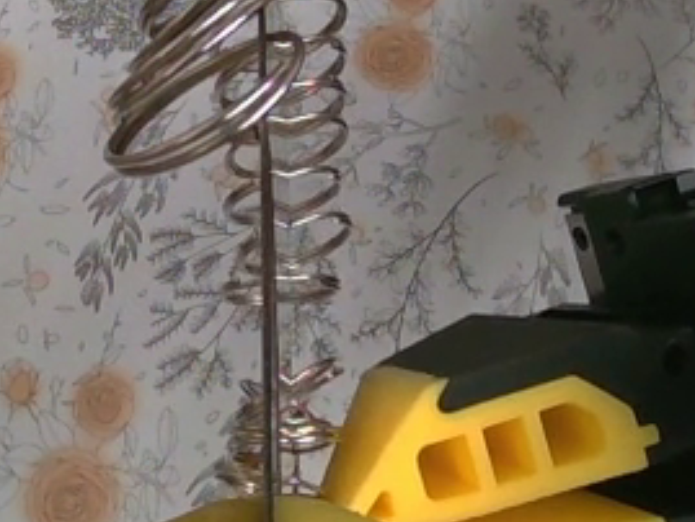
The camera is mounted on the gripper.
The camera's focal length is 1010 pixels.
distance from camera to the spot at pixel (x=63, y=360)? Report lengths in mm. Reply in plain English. Roughly 448 millimeters.
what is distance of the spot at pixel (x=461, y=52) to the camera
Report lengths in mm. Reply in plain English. It's roughly 514 millimeters from the lens.
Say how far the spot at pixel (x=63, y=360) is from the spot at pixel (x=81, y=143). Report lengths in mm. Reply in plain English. Straight line: 106 millimeters.
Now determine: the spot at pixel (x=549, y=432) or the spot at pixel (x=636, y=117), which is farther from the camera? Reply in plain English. It's the spot at pixel (x=636, y=117).
